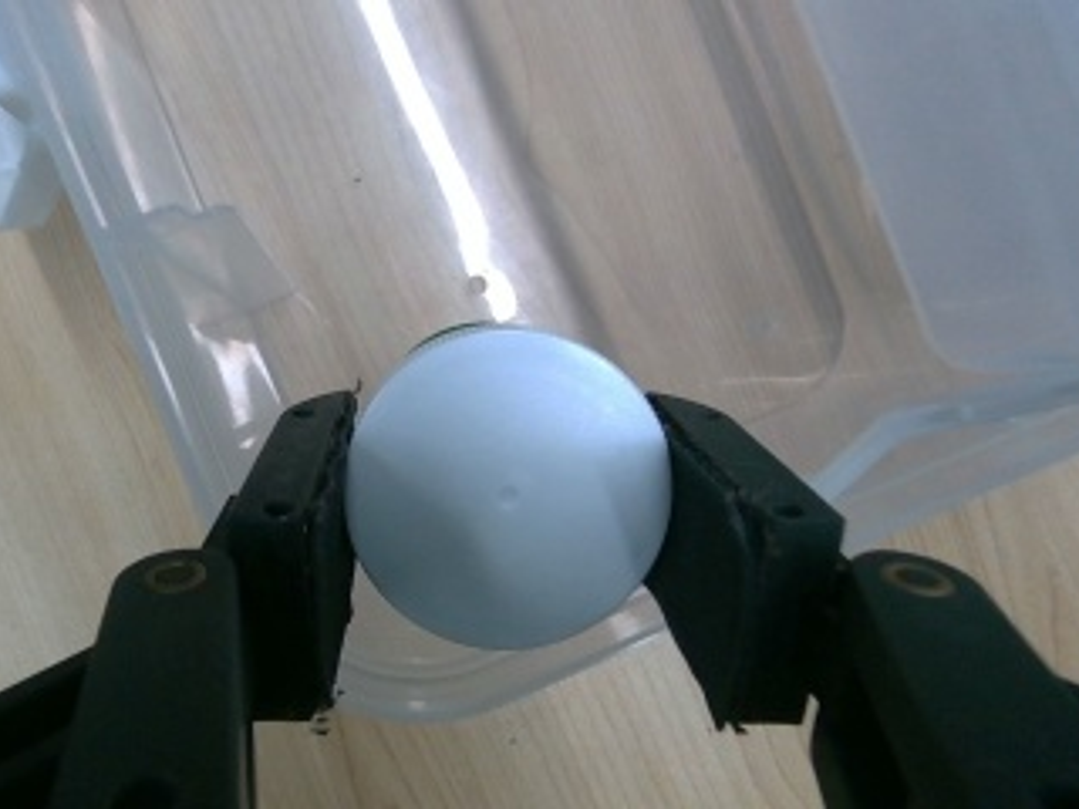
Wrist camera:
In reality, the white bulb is 4 cm wide.
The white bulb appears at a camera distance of 9 cm.
